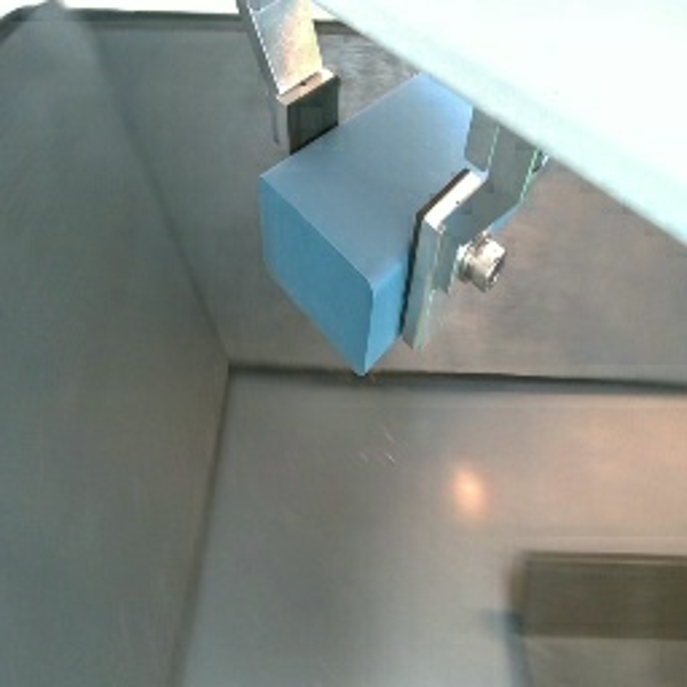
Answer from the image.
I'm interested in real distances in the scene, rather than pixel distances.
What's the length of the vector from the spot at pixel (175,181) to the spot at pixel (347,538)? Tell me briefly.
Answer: Looks like 9.3 in.
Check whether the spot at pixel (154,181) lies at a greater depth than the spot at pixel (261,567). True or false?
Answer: true
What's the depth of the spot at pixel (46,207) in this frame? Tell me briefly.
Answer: It's about 9.8 in away.
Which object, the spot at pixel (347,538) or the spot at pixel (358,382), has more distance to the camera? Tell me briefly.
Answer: That would be the spot at pixel (358,382).
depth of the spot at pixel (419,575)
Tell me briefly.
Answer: Estimated at 10.9 in.
